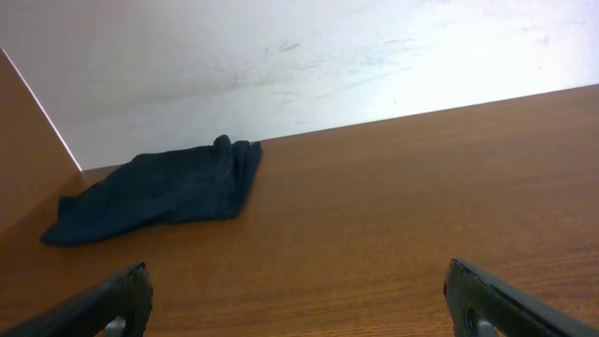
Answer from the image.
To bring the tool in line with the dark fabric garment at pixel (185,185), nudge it left.
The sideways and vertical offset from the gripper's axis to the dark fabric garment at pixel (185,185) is 0.179 m to the left and 0.157 m down.
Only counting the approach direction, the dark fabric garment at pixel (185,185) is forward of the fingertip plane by 0.339 m.
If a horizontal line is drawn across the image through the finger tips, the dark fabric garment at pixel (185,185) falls above it.
